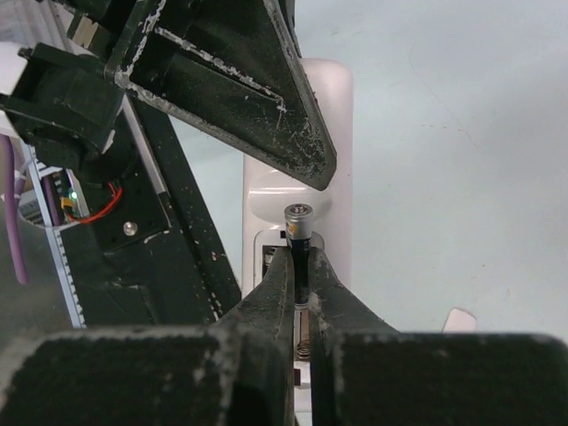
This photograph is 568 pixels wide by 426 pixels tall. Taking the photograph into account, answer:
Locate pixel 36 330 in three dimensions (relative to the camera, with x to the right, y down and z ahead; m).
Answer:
(-0.239, 0.114, 0.394)

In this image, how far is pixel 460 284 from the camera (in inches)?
15.62

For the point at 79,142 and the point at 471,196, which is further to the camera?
the point at 471,196

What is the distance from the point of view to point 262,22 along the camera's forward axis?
141 millimetres

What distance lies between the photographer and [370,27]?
520 mm

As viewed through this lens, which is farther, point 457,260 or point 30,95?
point 457,260

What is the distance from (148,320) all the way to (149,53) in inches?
12.49

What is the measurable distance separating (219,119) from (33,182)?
401 mm

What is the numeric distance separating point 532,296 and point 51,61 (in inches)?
19.23

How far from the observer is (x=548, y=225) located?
41.5 cm

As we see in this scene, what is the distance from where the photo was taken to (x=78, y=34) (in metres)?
0.133

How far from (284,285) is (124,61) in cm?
9.5

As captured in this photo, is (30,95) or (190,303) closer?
(30,95)

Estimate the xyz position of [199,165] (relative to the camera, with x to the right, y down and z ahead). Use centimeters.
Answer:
(-9.4, -5.3, 45.5)

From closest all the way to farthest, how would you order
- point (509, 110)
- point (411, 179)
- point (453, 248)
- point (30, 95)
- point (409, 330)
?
1. point (30, 95)
2. point (409, 330)
3. point (453, 248)
4. point (411, 179)
5. point (509, 110)

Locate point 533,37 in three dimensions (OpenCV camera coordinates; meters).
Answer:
(0.333, -0.234, 0.508)

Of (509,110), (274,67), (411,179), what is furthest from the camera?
(509,110)

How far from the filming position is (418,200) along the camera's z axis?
1.414 feet

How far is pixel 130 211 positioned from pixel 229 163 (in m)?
0.117

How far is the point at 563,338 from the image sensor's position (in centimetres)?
37.4

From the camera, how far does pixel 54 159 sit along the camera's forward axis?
35.5 cm

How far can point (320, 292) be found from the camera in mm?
98

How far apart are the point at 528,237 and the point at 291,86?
15.03 inches
